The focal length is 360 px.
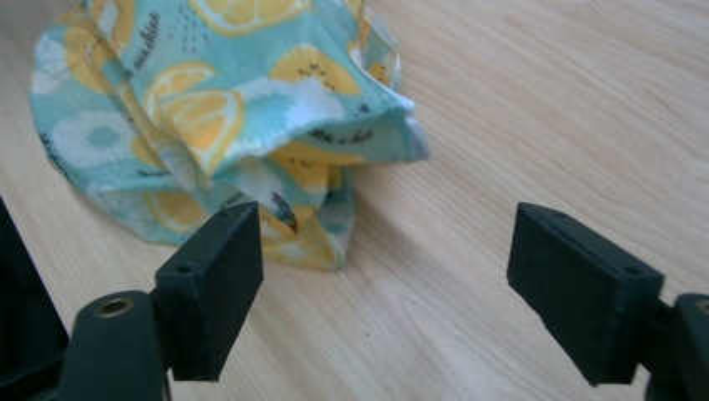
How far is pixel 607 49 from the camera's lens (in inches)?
10.57

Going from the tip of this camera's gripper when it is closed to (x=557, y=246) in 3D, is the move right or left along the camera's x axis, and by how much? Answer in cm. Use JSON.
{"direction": "right", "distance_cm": 3.6}

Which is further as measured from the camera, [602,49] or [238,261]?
[602,49]

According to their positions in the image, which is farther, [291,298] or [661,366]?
[291,298]

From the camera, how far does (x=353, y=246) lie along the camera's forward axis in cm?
19.8

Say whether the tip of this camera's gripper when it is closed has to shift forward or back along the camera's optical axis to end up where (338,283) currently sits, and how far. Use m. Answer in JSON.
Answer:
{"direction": "forward", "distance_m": 0.076}

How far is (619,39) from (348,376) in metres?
0.307

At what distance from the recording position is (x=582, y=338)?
2.87 inches

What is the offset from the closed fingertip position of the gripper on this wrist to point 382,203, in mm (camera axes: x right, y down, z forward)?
(7, -5, 98)

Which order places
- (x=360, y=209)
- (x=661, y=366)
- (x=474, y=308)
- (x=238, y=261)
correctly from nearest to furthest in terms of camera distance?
(x=661, y=366)
(x=238, y=261)
(x=474, y=308)
(x=360, y=209)

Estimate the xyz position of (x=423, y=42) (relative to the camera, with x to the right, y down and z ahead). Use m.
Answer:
(0.054, -0.121, 0.279)

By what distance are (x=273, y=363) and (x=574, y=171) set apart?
200 mm

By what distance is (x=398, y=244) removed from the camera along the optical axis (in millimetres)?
198

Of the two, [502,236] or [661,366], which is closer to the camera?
[661,366]

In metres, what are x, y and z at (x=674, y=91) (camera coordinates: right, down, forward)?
(0.219, -0.074, 0.246)

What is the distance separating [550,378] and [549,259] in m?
0.115

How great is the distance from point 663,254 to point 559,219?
0.157 metres

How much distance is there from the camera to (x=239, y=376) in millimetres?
167

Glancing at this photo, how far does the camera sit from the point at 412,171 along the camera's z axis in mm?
221

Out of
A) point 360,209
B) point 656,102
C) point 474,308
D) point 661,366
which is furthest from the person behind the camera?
point 656,102

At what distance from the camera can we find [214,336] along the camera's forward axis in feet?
0.231

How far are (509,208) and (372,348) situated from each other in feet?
0.357

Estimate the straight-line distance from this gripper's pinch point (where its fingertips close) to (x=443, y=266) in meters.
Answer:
0.092

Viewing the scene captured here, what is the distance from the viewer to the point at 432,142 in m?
0.231

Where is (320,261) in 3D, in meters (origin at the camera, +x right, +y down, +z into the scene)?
(-0.017, 0.032, 0.188)

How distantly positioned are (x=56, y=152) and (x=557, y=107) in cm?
30.4

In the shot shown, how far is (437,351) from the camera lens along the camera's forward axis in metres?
0.171
